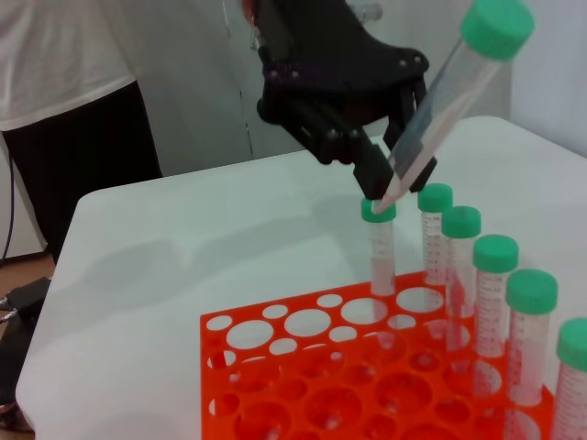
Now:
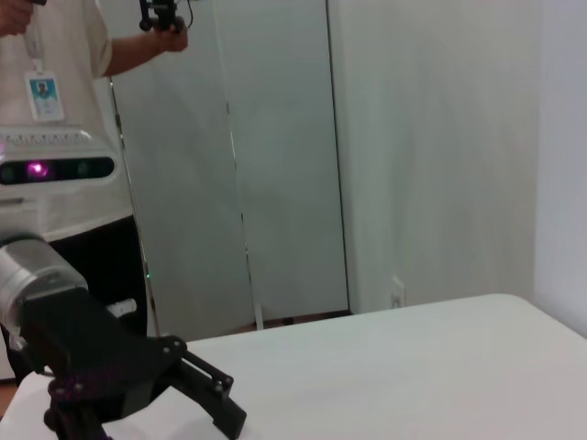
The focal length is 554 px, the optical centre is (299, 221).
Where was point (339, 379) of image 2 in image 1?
[340, 179]
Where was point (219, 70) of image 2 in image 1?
out of view
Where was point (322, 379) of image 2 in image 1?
[326, 181]
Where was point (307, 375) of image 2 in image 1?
[314, 179]
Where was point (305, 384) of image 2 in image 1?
[313, 184]
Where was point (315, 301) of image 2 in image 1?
hidden
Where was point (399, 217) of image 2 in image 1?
hidden
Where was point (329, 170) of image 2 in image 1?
hidden
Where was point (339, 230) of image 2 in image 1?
hidden
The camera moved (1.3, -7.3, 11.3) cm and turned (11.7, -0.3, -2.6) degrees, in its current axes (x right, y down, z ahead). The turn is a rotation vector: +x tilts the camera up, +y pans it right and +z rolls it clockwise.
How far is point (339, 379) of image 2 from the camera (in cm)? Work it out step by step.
In image 1: (340, 179)
Lens distortion: small
Without the rotation = (340, 179) rotated by (-11.7, 0.3, 2.6) degrees = (342, 295)
Shift in y = 295 - 379 = -84 px
Pixels from centre = 295 - 221 = 74 px
Depth = (focal length * move down - pixels from centre * move ahead) / shift = (554 * (-7.3) - 74 * 11.3) / (-84) = (-4044.2 - 836.2) / (-84) = -4880.4 / (-84) = 58.1 cm
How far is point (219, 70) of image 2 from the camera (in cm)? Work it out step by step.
In image 1: out of view, so can't triangulate
Estimated depth ~ 200.6 cm
